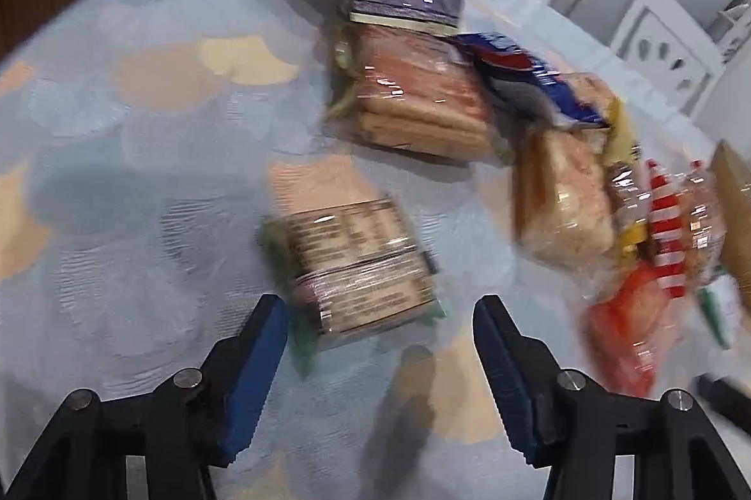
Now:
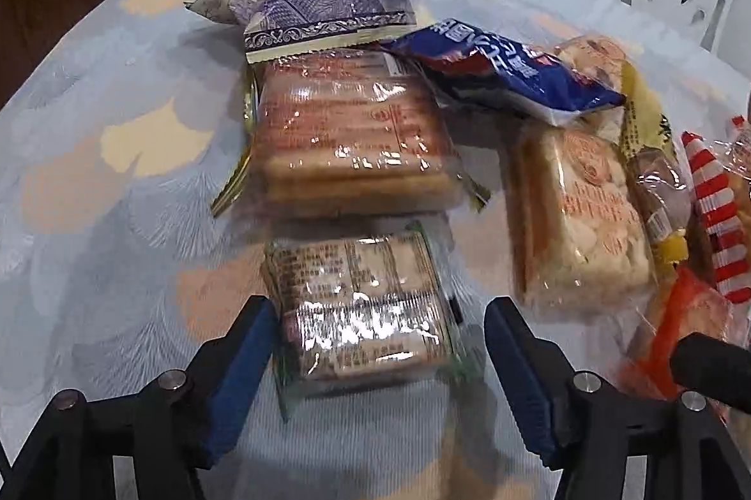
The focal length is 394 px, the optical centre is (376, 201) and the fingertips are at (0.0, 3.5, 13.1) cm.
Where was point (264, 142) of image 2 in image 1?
[369, 80]
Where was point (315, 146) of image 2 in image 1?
[405, 93]
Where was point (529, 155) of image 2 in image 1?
[534, 143]
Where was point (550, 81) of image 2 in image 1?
[561, 93]
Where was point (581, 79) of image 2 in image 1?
[579, 101]
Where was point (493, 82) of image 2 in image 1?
[527, 79]
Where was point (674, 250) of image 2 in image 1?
[632, 237]
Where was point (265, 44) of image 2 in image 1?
[367, 10]
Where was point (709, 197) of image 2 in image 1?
[661, 210]
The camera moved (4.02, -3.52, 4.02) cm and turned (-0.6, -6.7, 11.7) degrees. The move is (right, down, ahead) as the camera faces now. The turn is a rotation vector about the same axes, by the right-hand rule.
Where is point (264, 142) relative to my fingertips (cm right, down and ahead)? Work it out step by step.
Match in image 1: (369, 80)
Lens distortion: small
With the camera's turn undone = (369, 80) rotated by (0.6, 6.7, -11.7) degrees = (390, 75)
Parallax in x = 390 − 264 = 126 px
Pixels from centre = 390 − 376 = 14 px
Depth = (focal length × move right − pixels from centre × move ahead) ÷ parallax = (394 × 4.02 − 14 × 4.02) ÷ 126 = (1583.88 − 56.28) ÷ 126 = 1527.6 ÷ 126 = 12.1 cm
Right of the camera ≈ -3.6 cm
Down from the camera ≈ -1.9 cm
Offset = (right, down, depth) − fingertips = (-3.6, -1.9, 12.1) − (0.0, 3.5, 13.1) = (-3.6, -5.4, -1.0) cm
Between the fingers? no
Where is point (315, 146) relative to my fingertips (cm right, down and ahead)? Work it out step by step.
Match in image 1: (405, 93)
Lens distortion: small
With the camera's turn undone = (405, 93) rotated by (0.6, 6.7, -11.7) degrees = (428, 79)
Parallax in x = 428 − 315 = 113 px
Pixels from centre = 428 − 376 = 52 px
Depth = (focal length × move right − pixels from centre × move ahead) ÷ parallax = (394 × 4.02 − 52 × 4.02) ÷ 113 = (1583.88 − 209.04) ÷ 113 = 1374.84 ÷ 113 = 12.2 cm
Right of the camera = (x − centre x) × depth ÷ focal length = (315 − 376) × 12.2 ÷ 394 = -1.9 cm
Down from the camera = (y − centre y) × depth ÷ focal length = (146 − 201) × 12.2 ÷ 394 = -1.7 cm
Offset = (right, down, depth) − fingertips = (-1.9, -1.7, 12.2) − (0.0, 3.5, 13.1) = (-1.9, -5.2, -0.9) cm
Between the fingers? no
